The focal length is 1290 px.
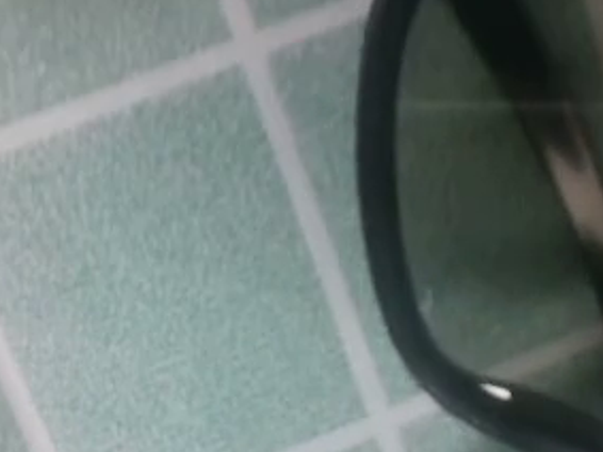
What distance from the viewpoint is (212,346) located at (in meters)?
0.15

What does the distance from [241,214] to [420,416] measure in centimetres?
3.5

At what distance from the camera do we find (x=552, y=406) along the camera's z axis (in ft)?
0.54

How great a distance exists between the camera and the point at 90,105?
14.8cm

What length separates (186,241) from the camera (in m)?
0.15

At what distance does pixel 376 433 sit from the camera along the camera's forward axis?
0.526 feet

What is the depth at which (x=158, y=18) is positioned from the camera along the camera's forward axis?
0.15 meters

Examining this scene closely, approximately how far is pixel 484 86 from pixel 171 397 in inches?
2.08

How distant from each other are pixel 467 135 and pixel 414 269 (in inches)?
0.68

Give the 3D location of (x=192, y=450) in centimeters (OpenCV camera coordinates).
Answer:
(-1.3, 2.8, 15.7)

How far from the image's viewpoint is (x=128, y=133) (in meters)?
0.15

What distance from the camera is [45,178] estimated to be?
5.86 inches

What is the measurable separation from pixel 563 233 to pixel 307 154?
3.4 centimetres

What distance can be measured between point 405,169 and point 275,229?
1.7 cm

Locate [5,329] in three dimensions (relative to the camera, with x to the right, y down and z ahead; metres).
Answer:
(-0.035, 0.012, 0.151)

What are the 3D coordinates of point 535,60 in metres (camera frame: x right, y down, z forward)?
(0.028, -0.019, 0.156)

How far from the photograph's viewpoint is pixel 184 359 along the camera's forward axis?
0.15 m

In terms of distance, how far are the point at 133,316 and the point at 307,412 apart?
25 mm
